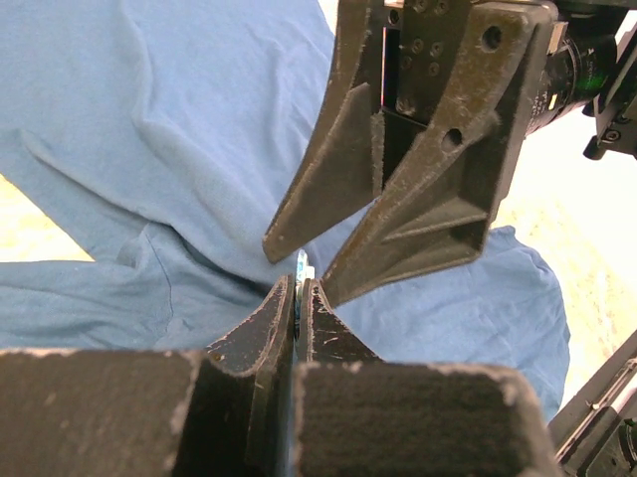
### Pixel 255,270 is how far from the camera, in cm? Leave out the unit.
30.3

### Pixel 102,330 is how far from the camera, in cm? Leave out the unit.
24.4

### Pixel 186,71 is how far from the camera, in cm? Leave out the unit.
39.7

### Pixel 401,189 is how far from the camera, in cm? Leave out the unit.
14.4

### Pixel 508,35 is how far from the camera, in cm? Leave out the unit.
11.8

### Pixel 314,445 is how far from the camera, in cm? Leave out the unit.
2.9

